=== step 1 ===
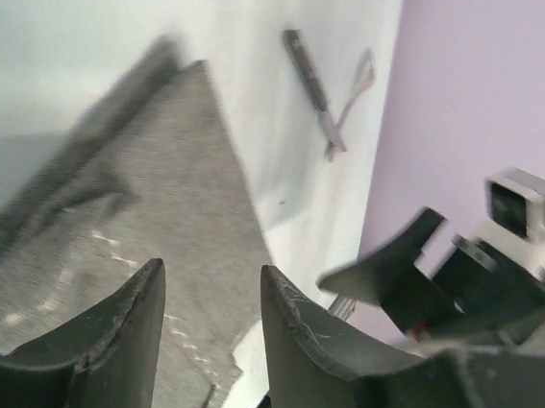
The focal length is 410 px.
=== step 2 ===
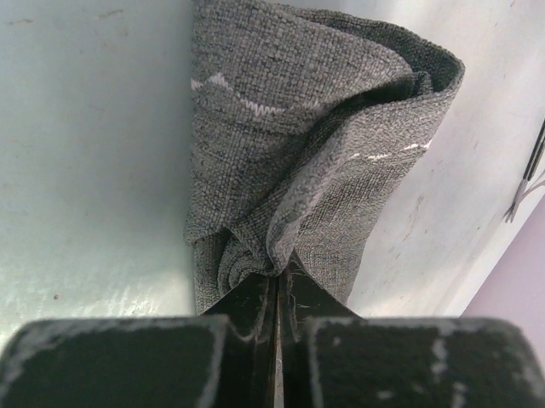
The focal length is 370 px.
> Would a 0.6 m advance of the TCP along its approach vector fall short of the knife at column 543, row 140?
No
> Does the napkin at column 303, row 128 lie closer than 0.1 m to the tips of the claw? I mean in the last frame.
Yes
